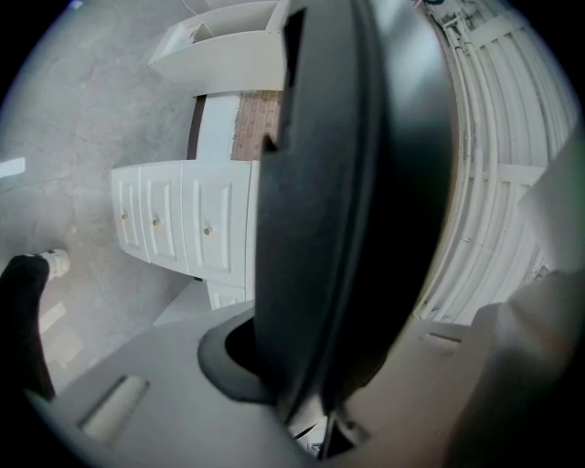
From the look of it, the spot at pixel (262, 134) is 86 centimetres from the camera.
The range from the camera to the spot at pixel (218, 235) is 38 centimetres.
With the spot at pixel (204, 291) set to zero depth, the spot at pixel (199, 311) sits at -20 centimetres.
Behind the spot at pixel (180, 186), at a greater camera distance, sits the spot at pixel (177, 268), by 8 centimetres.
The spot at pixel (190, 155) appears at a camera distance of 84 centimetres.
